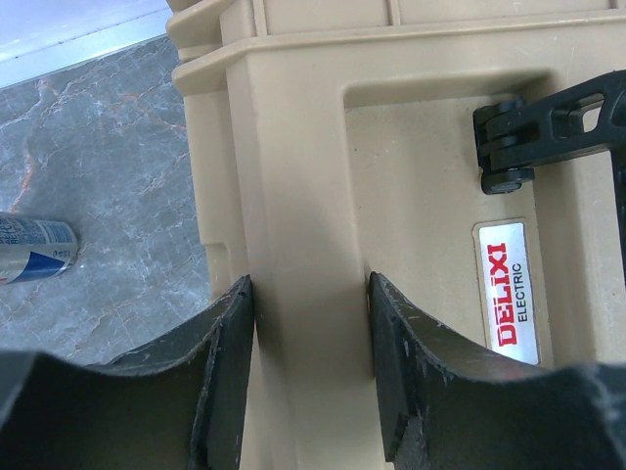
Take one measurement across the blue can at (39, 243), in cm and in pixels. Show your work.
Actual size: about 4.5 cm
Opposite edges: (39, 219), (39, 278)
Size in the image = 278 - 219 = 59 px
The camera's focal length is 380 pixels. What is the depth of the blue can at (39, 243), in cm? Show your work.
Depth = focal length * actual size / size in the image = 380 * 4.5 / 59 = 29.0 cm
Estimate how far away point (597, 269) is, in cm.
16.2
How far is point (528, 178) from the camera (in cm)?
15.9
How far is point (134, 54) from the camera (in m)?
0.334
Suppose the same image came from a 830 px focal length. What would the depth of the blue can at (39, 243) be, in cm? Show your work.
Depth = focal length * actual size / size in the image = 830 * 4.5 / 59 = 63.3 cm
